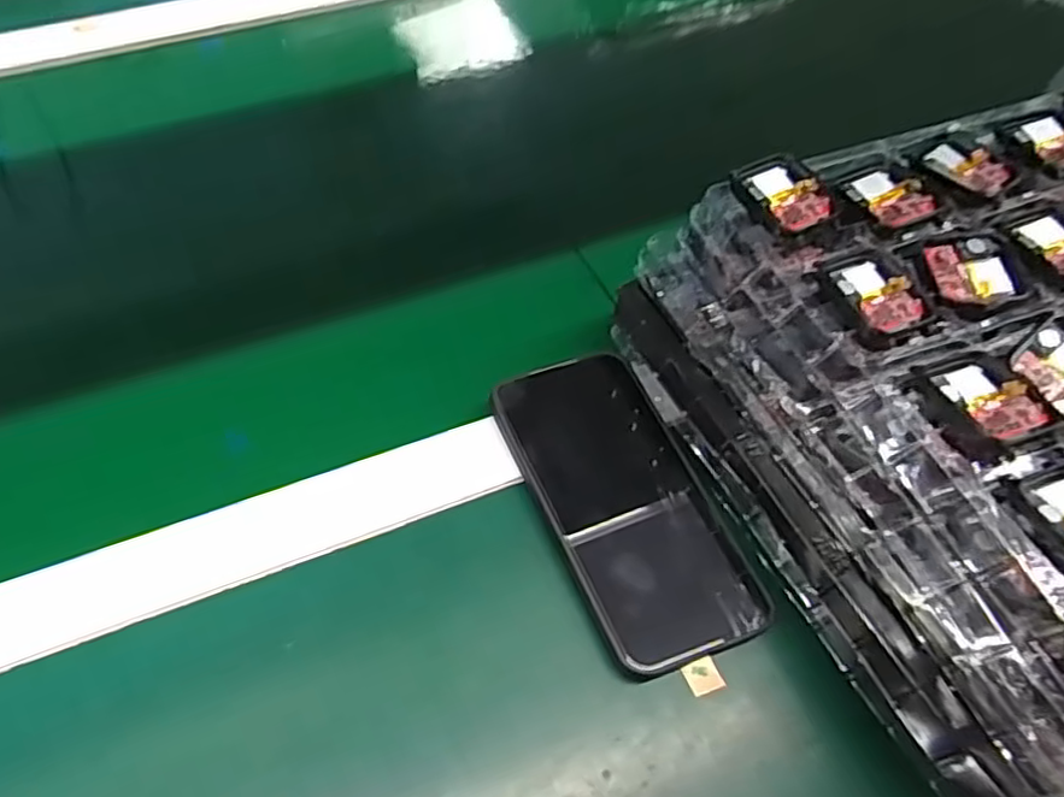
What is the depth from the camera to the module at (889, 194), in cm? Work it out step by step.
Edges: (864, 170), (919, 225)
Actual size parallel to the image plane ≈ 3.6 cm
Apparent size = √((919 − 864)² + (225 − 170)²) = 78 px
Focal length ≈ 730 px
Distance = focal length × actual size / apparent size = 730 × 3.6 / 78 = 33.7 cm
